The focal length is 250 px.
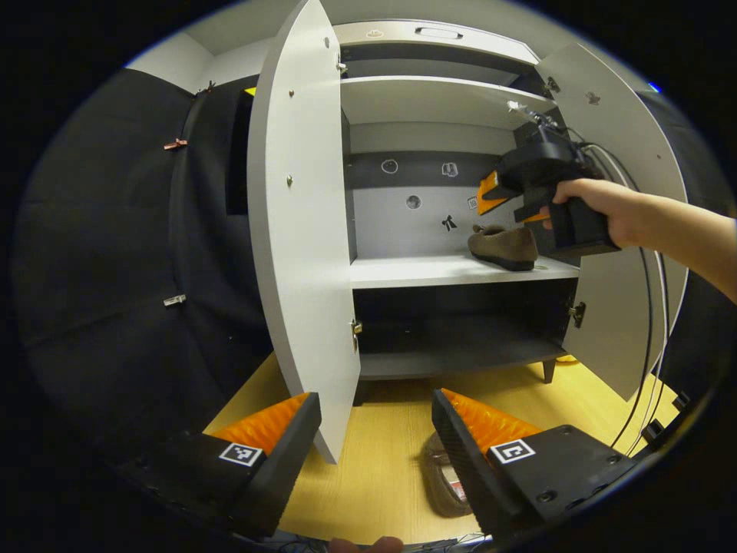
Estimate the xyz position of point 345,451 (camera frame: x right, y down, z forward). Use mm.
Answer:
(-45, 366, 343)

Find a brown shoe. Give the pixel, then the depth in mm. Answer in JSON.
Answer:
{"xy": [504, 246], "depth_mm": 405}

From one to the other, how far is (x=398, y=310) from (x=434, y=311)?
4.03 inches

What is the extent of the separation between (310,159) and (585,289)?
0.521 m

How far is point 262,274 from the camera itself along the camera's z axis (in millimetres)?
148

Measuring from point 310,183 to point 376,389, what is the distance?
0.529 m

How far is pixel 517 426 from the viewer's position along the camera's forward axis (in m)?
0.080

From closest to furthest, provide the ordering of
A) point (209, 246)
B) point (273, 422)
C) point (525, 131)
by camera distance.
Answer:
point (273, 422), point (525, 131), point (209, 246)

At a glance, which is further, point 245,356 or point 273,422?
point 245,356

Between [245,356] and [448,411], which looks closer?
[448,411]

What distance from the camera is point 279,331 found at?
6.29 inches

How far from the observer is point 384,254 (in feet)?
2.178

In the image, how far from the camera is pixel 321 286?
24.5 centimetres

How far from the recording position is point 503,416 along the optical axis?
9.2 cm

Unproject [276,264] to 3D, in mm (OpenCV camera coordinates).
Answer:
(-60, -9, 151)

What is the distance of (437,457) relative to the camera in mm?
300

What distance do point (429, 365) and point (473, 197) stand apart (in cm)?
51.2

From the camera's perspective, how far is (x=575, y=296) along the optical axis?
372 mm
